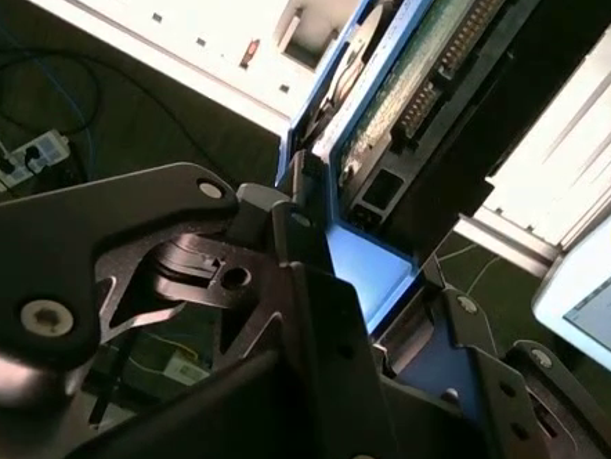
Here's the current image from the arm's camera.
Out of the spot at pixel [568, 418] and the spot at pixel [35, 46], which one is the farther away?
the spot at pixel [35, 46]
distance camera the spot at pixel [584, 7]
108 mm
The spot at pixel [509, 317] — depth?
1663 mm
